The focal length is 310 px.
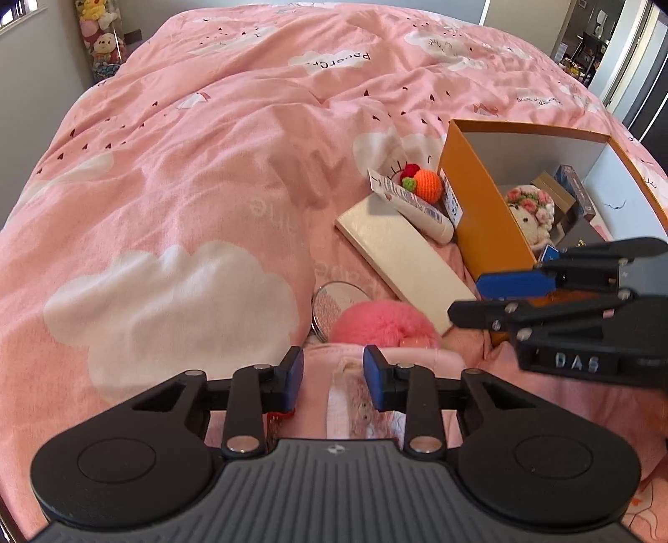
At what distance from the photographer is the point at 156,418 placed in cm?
6.2

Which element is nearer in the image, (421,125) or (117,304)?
(117,304)

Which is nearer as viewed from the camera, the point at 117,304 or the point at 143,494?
the point at 143,494

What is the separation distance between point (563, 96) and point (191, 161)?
1020mm

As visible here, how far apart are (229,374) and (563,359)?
0.543ft

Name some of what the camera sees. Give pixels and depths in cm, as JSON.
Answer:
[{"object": "orange container", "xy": [479, 208], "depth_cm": 27.7}]

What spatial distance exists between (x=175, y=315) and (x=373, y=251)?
19.9 centimetres

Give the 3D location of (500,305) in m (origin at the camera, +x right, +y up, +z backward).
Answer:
(0.090, -0.014, -0.154)

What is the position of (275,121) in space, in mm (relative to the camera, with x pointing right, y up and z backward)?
(-65, 169, -300)

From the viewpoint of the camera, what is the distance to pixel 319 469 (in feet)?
0.171

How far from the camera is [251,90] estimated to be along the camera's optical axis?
348 mm

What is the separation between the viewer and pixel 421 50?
58.3cm

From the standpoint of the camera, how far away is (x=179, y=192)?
0.692 ft

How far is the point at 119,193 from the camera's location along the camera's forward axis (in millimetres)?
221

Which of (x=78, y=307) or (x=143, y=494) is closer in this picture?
(x=143, y=494)

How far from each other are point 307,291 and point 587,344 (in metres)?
0.196

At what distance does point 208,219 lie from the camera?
202 millimetres

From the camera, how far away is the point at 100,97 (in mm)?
392
